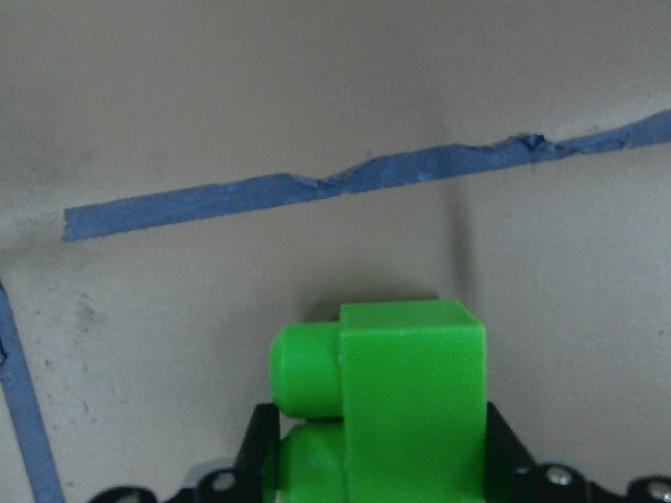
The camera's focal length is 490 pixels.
Distance from camera to the spot at <456, 41>: does it exceed 8 centimetres? Write 1 for yes and 0 for no.
Answer: 1
Work out how far the spot at <14, 192> is from the camera's viewpoint. Don't use digits.
Answer: fifteen centimetres
From the spot at <70, 230>, how far is the spot at <456, 41>? Don't use digits.
Answer: fourteen centimetres
